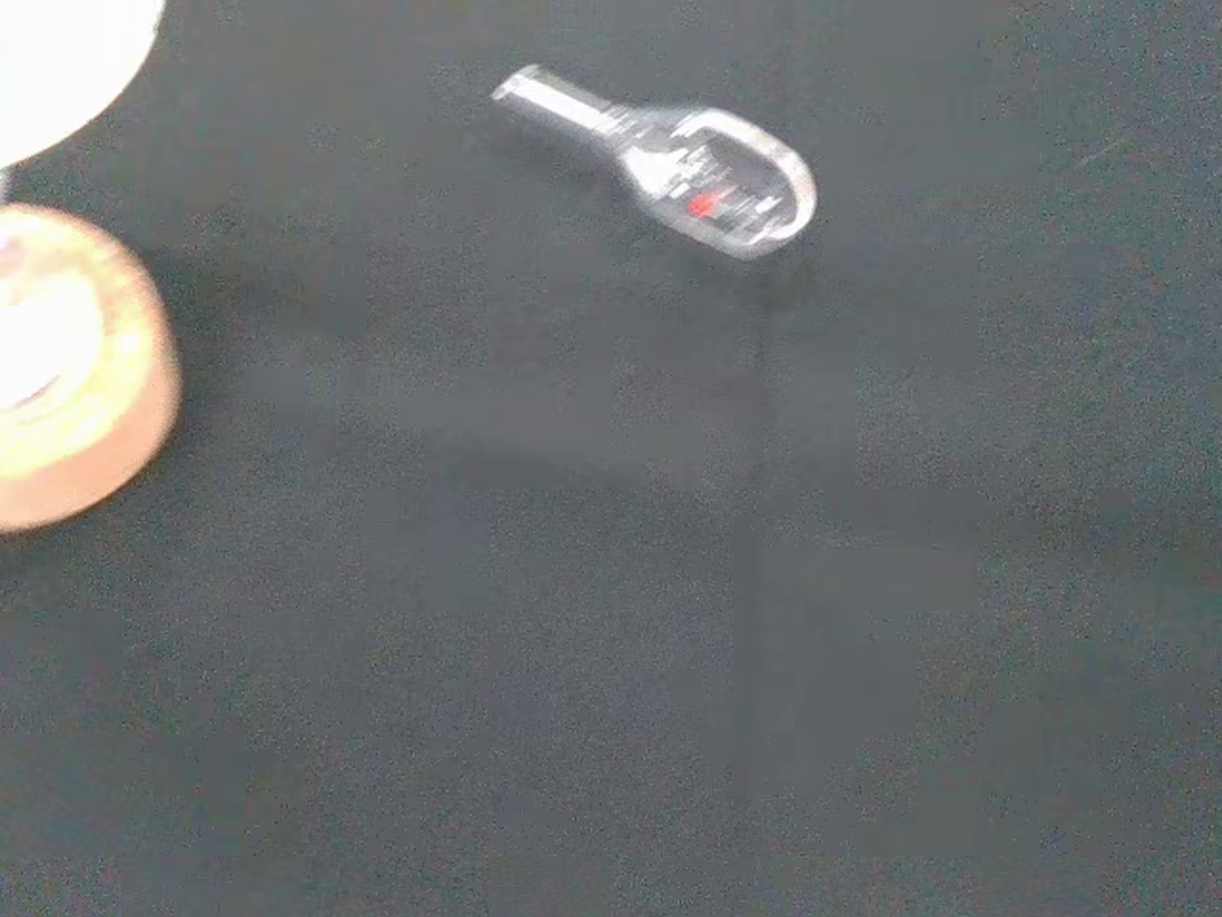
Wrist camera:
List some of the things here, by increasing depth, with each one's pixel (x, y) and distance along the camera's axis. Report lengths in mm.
- white round object: [33, 350]; 284 mm
- round wooden object: [90, 384]; 286 mm
- clear plastic scoop: [716, 178]; 389 mm

